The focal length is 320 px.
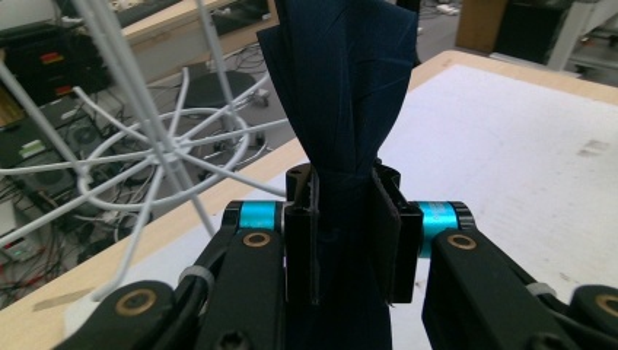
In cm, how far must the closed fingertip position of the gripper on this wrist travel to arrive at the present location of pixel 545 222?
36.8

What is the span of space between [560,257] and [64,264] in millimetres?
1511

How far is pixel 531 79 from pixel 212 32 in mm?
1653

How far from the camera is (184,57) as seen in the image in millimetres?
1780

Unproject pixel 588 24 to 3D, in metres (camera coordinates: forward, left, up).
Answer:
(1.672, -1.481, 0.802)

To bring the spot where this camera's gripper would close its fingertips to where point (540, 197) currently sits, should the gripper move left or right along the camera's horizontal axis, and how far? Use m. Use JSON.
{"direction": "right", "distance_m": 0.279}

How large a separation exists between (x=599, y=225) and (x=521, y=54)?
2.038 metres

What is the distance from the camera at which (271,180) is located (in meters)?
0.470

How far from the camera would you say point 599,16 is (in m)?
1.702

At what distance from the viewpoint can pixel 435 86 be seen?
0.616 meters

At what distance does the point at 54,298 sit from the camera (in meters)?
0.379

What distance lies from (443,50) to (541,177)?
2.204m

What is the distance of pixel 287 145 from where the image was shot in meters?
0.557

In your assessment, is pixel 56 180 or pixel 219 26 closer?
pixel 56 180

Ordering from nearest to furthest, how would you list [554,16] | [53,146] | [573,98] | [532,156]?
[532,156], [573,98], [53,146], [554,16]

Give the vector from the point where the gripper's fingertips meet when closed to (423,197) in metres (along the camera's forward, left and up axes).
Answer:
(0.299, -0.139, -0.022)

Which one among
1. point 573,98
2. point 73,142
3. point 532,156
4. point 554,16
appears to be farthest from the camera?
point 554,16

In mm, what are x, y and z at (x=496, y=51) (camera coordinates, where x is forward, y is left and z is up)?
(2059, -1226, 808)

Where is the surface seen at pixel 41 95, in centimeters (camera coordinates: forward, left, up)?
(211.4, 180.4, 53.5)

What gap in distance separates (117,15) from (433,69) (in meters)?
1.246

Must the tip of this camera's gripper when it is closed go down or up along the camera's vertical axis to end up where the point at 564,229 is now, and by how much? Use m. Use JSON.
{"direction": "down", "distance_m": 0.055}

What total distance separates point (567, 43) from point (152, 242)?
2243 millimetres

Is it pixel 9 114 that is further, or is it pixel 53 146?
pixel 9 114

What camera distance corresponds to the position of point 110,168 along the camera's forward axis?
4.869 feet

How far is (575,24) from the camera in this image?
1.659 metres

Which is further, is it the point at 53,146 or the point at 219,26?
the point at 219,26

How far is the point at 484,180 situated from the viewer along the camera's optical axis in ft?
1.391
